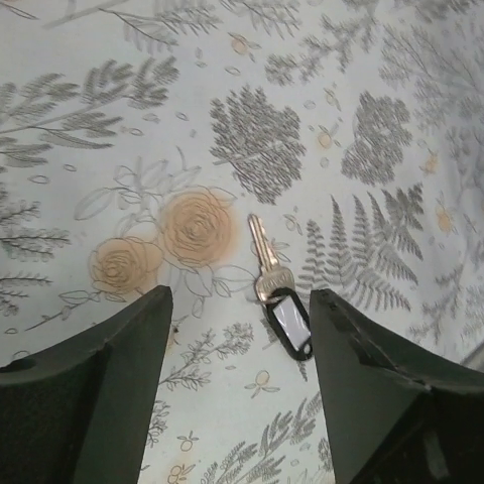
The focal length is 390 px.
If the goal is to move the gripper away from the silver key seen at [276, 276], is the correct sideways direction left or right?
[a] left
[b] right
[a] left
Hey, are your fingertips off to the right of the black-tagged key seen at [287, 317]?
[a] No
[b] Yes
[a] No
After a forward step of 6.9 centimeters, would the gripper's fingertips sit beyond the black-tagged key seen at [287, 317]?
[a] No
[b] Yes
[b] Yes
After a forward step of 6.5 centimeters, would the gripper's fingertips sit beyond the silver key seen at [276, 276]?
[a] No
[b] Yes
[b] Yes
